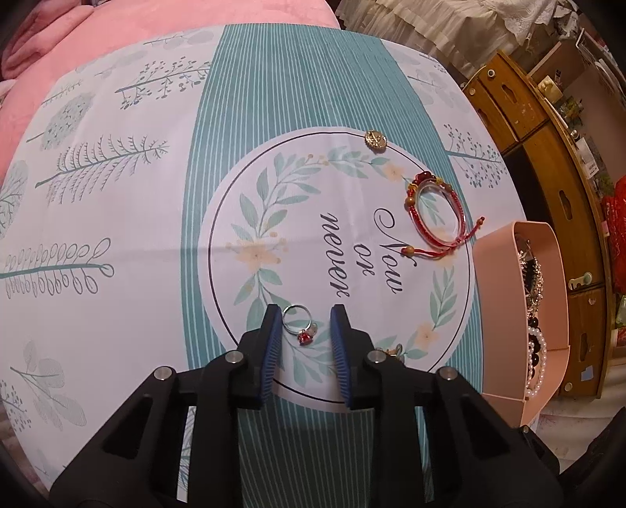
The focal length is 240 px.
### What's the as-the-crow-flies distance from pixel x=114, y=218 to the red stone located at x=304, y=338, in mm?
146 millimetres

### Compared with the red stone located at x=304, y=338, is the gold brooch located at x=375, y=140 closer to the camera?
no

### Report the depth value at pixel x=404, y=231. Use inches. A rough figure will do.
6 inches

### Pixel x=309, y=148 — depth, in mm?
164 millimetres

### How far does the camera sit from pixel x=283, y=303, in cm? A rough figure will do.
13 centimetres

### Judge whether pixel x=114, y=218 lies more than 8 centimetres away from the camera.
yes

